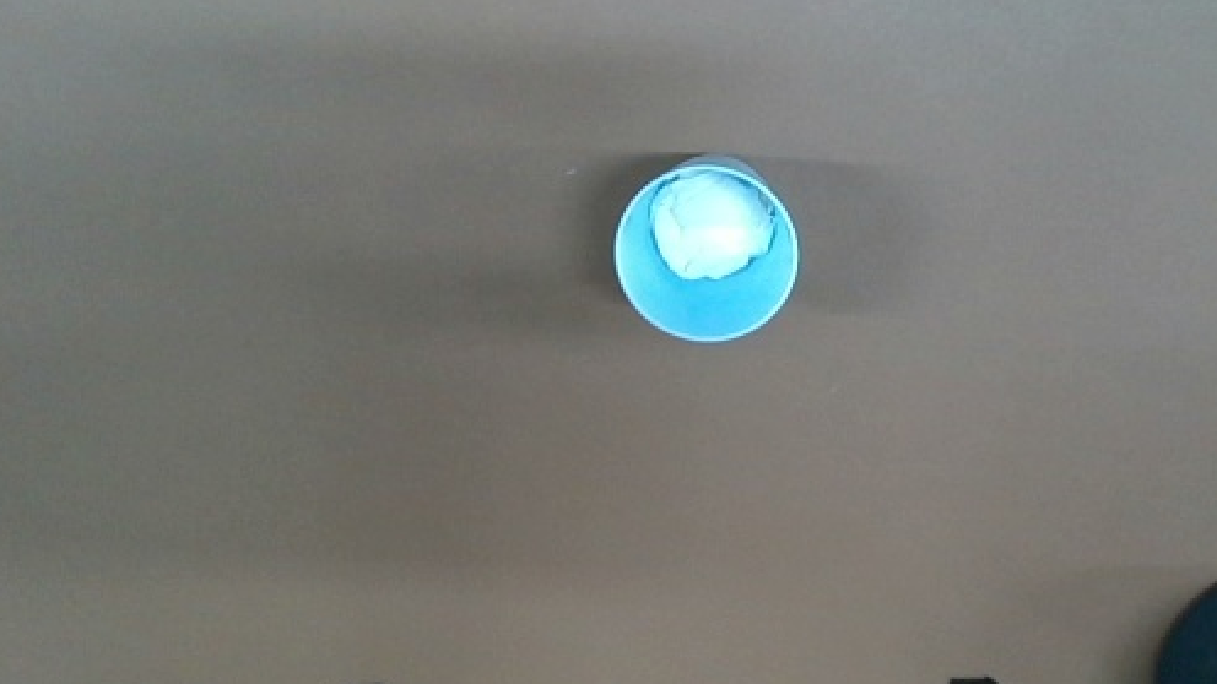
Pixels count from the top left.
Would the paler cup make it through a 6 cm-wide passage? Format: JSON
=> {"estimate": false}
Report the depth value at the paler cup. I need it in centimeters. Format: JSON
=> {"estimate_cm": 45.8}
